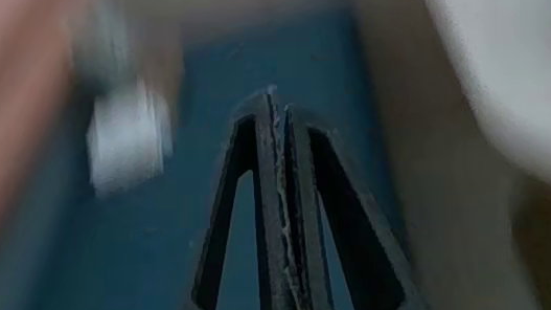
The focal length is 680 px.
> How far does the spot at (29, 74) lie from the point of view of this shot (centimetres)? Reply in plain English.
Estimated at 98.4 cm.
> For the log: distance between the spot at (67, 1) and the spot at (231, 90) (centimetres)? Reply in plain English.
Around 33.2 cm.
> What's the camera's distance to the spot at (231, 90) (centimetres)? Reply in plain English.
Around 123.2 cm.
